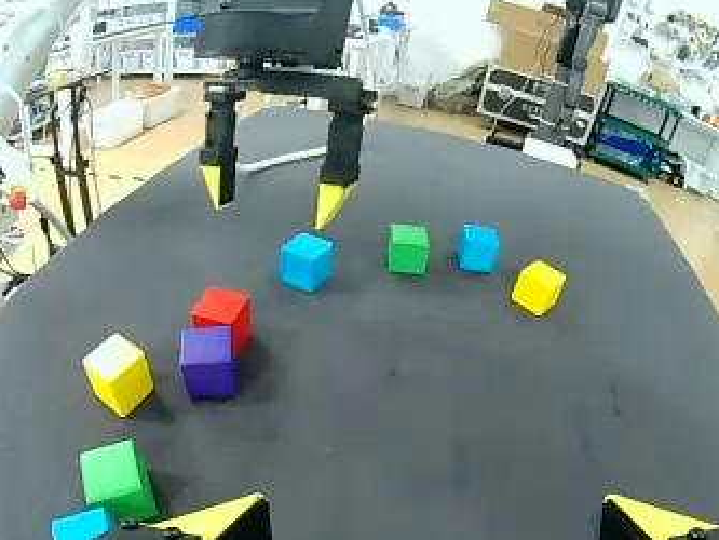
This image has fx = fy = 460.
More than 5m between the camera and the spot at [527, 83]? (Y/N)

N

